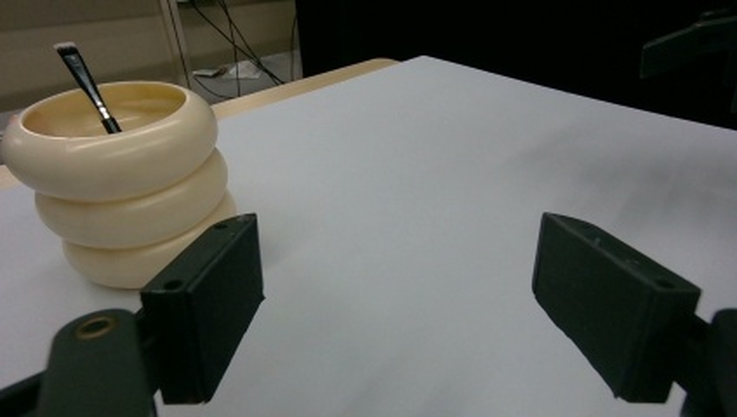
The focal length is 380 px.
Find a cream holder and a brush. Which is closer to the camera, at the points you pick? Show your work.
Cream holder: pixel (129, 186), depth ≈ 18.4 cm
Brush: pixel (68, 49), depth ≈ 21.6 cm
Depths: 18.4 < 21.6
Closer to the camera: cream holder
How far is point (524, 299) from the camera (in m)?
0.24
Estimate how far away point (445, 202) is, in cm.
31.8
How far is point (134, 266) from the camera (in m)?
0.21
